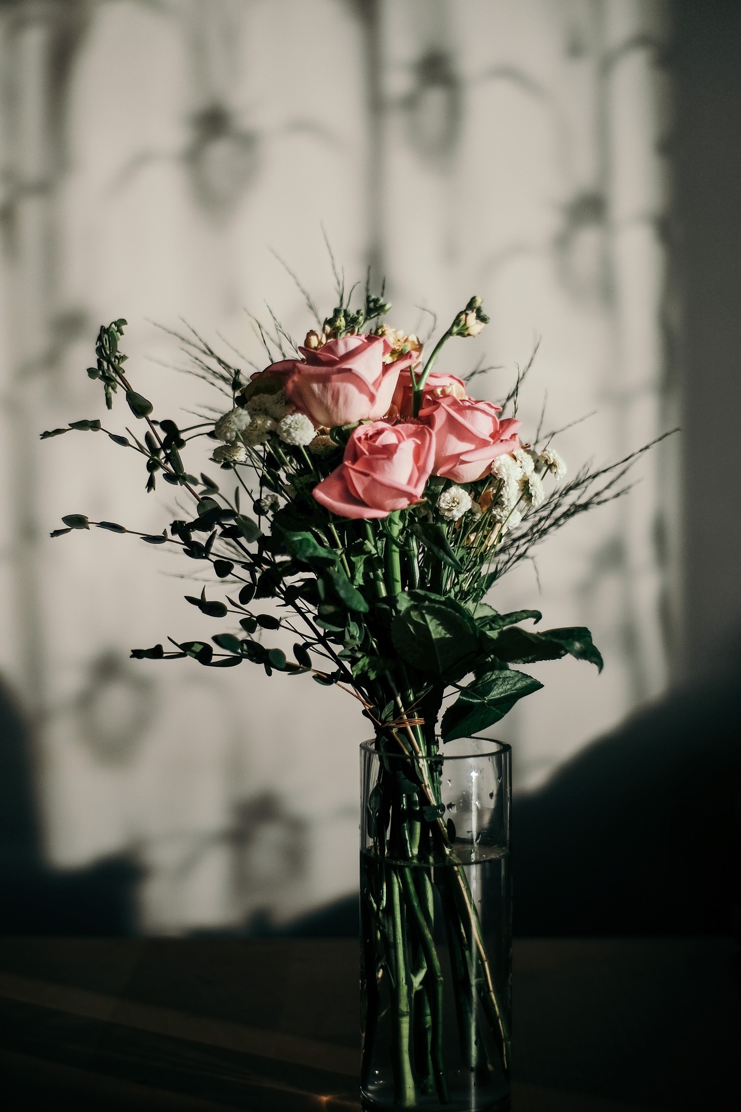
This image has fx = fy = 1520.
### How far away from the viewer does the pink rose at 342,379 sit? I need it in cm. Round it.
69

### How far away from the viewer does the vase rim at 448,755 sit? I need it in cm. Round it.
77

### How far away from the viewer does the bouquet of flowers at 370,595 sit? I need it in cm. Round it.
74

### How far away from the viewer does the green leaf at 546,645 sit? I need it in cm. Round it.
71

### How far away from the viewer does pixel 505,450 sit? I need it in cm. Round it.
71

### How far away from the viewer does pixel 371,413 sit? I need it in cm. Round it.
70

